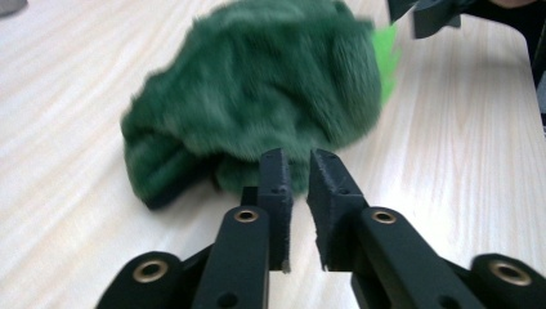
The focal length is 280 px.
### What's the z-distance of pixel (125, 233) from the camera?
161 mm

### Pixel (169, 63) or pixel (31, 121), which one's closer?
pixel (31, 121)

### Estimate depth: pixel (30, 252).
151 mm

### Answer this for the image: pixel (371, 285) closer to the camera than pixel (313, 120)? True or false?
true

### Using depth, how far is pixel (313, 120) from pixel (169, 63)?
164 mm

